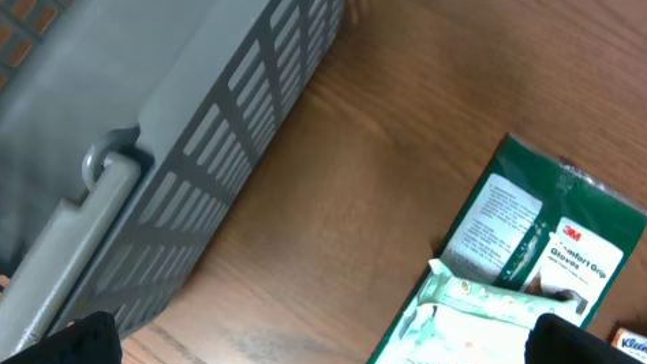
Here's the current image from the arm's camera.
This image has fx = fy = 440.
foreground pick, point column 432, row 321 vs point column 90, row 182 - Point column 90, row 182.
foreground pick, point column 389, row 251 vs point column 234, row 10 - Point column 234, row 10.
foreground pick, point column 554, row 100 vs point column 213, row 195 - Point column 213, row 195.
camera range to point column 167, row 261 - 26.0 cm.
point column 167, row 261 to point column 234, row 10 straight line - 16.8 cm.
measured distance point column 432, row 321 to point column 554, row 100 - 24.1 cm.
